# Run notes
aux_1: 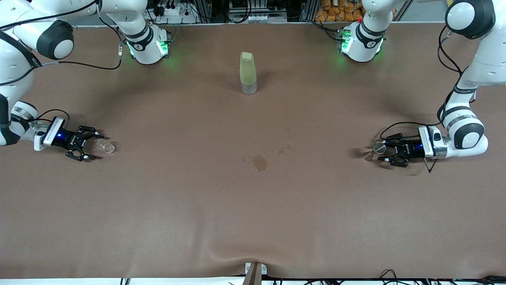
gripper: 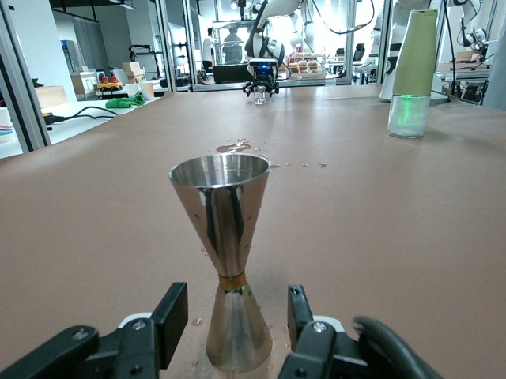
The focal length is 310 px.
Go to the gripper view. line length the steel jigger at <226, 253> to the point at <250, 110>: 94.2 centimeters
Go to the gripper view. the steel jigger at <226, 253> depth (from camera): 14.9 centimeters
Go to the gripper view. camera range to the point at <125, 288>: 24.6 centimeters
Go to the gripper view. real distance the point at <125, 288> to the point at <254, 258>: 11.0 centimeters
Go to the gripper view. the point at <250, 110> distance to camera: 103.9 centimeters
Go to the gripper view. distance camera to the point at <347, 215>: 34.2 centimeters
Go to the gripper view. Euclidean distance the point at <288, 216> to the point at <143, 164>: 31.5 centimeters
